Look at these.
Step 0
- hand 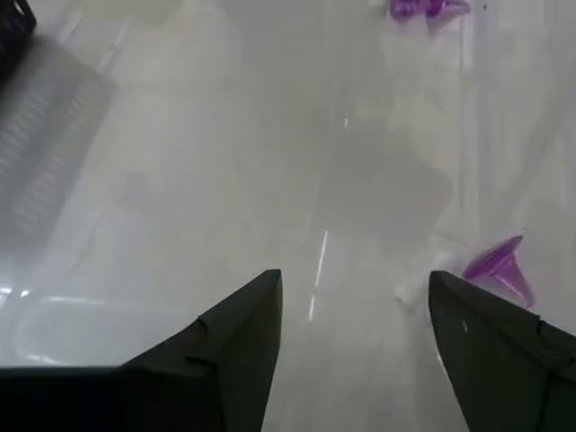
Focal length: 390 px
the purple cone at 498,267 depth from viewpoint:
128 mm
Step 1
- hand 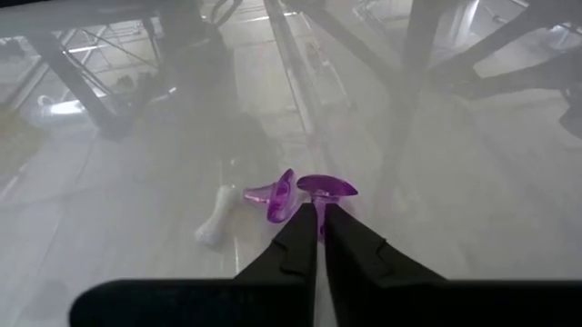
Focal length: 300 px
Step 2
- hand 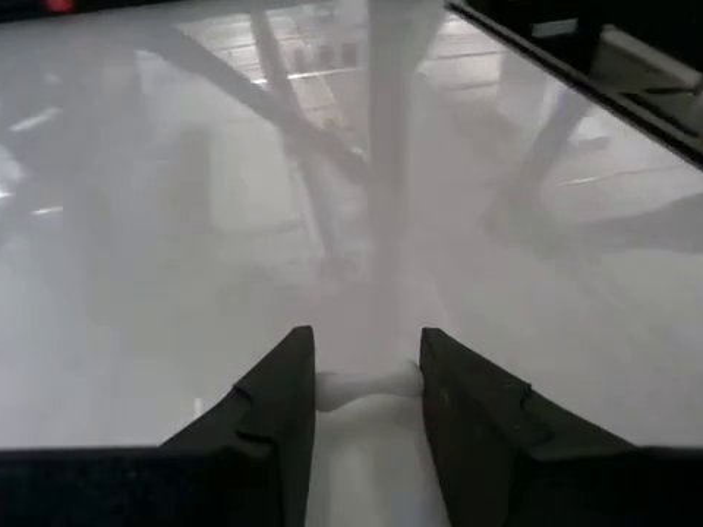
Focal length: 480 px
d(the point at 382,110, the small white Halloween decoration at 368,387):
157 mm
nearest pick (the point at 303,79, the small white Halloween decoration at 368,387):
the small white Halloween decoration at 368,387
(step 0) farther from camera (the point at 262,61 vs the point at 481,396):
the point at 262,61
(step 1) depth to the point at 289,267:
62 mm
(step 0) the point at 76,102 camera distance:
216 mm
